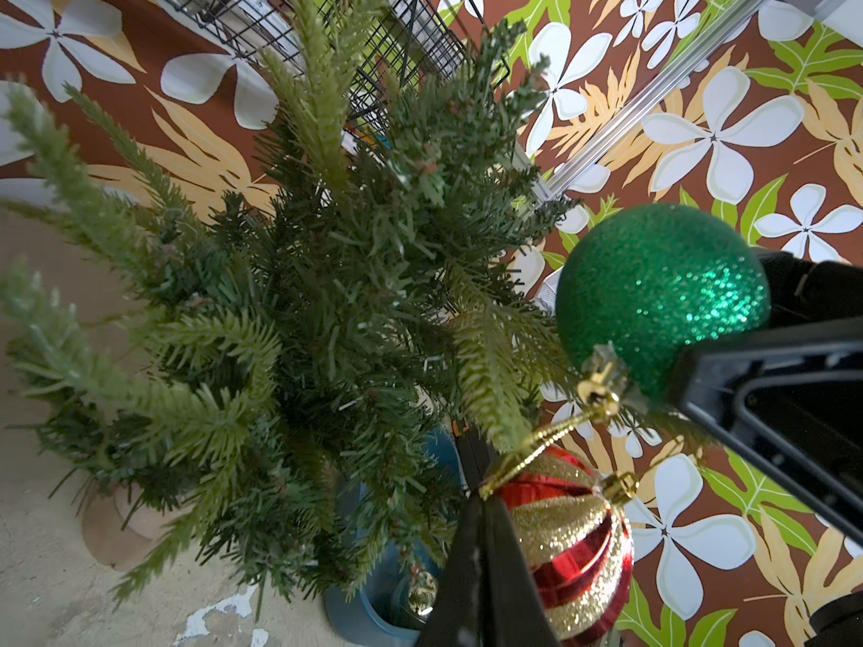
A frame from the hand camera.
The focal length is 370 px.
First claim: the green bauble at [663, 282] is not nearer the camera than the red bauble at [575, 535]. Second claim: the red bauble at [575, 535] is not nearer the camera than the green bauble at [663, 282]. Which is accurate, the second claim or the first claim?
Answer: The second claim
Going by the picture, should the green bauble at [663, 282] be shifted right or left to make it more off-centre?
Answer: Right
